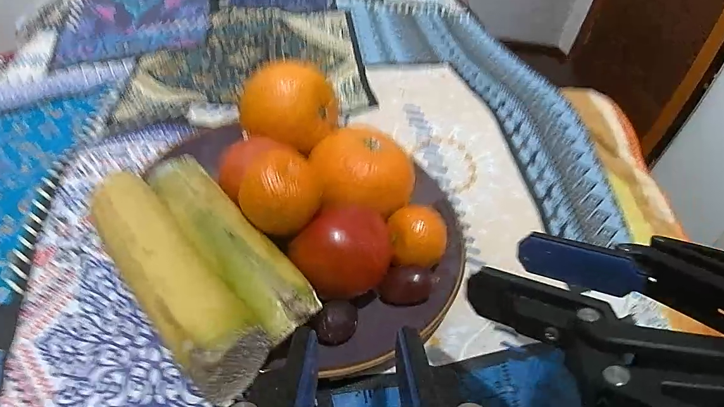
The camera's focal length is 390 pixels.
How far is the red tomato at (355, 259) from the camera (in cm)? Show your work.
Actual size ≈ 4.4 cm
Opposite edges: (314, 218), (380, 284)
Size in the image = sqrt((380 - 314)^2 + (284 - 218)^2) = 93 px
Depth = focal length * actual size / size in the image = 390 * 4.4 / 93 = 18.5 cm
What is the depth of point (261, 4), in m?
0.380
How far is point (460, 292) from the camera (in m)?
0.216
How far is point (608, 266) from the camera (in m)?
0.131
